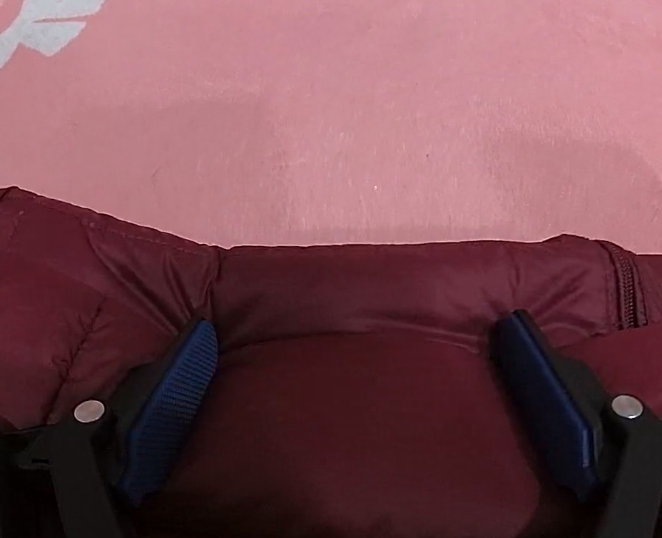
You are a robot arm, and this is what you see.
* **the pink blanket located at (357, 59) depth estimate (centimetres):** 19.9
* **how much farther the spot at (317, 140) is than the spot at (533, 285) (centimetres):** 5.8
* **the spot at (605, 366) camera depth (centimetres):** 10.1
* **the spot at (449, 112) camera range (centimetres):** 18.4
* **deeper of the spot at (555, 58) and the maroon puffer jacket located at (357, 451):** spot at (555, 58)
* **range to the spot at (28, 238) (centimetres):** 12.1
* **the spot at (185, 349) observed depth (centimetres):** 10.0
